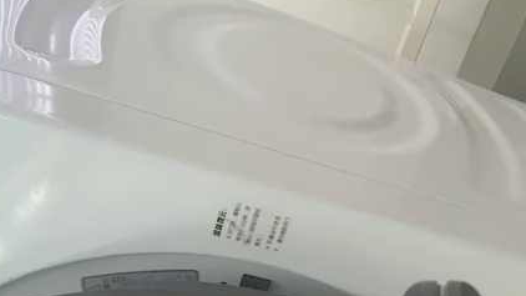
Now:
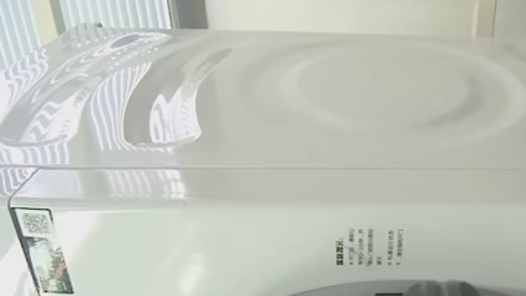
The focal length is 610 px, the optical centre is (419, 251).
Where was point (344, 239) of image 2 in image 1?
[228, 211]
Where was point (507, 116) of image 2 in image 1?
[414, 140]
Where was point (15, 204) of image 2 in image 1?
out of view
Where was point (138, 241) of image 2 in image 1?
[1, 152]
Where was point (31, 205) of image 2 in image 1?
out of view
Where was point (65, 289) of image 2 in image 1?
out of view
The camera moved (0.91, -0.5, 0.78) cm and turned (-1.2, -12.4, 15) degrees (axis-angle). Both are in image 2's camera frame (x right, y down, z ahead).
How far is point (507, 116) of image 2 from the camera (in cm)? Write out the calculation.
Match in image 1: (414, 140)
Lens distortion: small
Without the rotation = (414, 140) rotated by (1.2, 12.4, -15) degrees = (515, 113)
Parallax in x = 515 − 507 = 8 px, too small to triangulate
Depth ≈ 55.0 cm
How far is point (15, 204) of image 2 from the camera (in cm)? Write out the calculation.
Match in image 1: out of view, so can't triangulate
Depth ≈ 39.0 cm
